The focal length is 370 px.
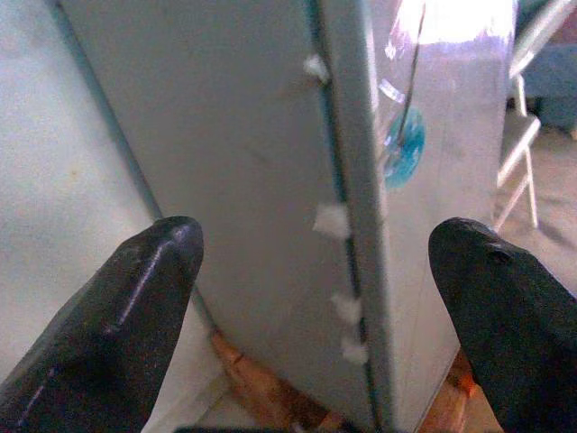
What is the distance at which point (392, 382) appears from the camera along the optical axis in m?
0.44

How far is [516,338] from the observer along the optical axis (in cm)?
6.7

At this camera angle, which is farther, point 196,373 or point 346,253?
point 196,373

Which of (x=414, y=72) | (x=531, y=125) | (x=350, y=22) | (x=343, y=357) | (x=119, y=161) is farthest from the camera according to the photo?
(x=531, y=125)

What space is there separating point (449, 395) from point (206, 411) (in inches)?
21.82

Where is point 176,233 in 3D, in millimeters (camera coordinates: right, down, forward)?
(-26, 4, 84)

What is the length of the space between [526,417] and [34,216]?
25.67 inches

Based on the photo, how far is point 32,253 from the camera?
0.56m

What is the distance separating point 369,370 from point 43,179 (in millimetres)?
537

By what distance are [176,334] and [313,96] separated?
0.673ft

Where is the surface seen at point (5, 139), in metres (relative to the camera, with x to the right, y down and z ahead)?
(-0.395, -0.107, 0.503)

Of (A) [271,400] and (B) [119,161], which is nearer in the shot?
(B) [119,161]

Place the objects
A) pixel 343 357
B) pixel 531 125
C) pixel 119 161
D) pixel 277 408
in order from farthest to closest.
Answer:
pixel 531 125 > pixel 277 408 > pixel 119 161 > pixel 343 357

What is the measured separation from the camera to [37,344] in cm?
5.8

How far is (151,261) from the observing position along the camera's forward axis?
0.232ft

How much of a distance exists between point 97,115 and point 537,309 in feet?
2.12

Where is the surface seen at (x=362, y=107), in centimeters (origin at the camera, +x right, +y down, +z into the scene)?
(4.8, -7.4, 24.9)

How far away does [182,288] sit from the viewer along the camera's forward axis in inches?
3.44

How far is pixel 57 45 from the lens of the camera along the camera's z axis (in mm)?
517

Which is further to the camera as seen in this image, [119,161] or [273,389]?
[273,389]

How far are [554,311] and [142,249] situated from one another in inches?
2.99

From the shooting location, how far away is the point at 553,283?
0.221 ft

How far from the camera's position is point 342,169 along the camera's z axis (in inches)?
11.30
